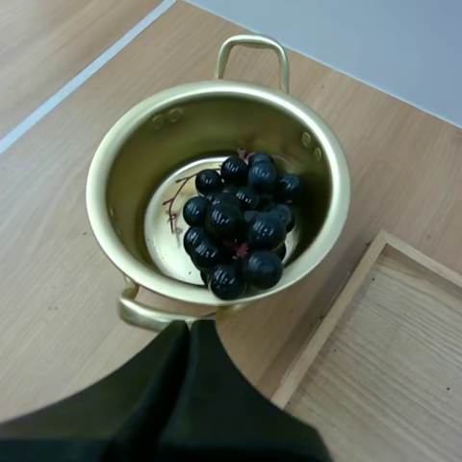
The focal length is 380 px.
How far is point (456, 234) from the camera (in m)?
0.294
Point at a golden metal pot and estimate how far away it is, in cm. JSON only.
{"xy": [180, 132], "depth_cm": 29.2}
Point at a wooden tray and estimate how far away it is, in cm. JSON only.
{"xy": [418, 370], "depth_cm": 24.5}
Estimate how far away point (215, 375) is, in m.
0.079
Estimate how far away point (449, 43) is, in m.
0.375
